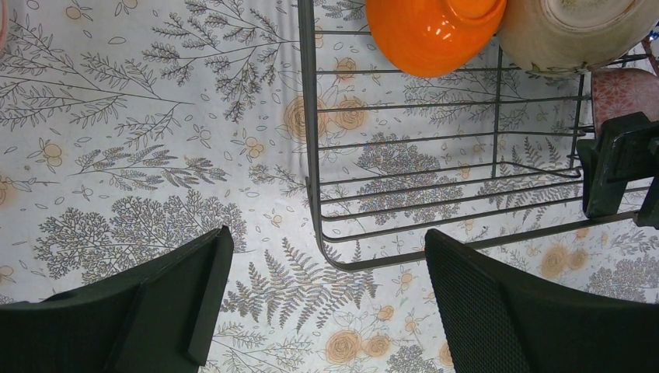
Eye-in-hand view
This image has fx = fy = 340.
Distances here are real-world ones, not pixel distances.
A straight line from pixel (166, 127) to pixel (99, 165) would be 5.7 cm long.
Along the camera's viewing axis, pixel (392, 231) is 29.2 cm out.
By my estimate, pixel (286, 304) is 32.1 cm from the camera.
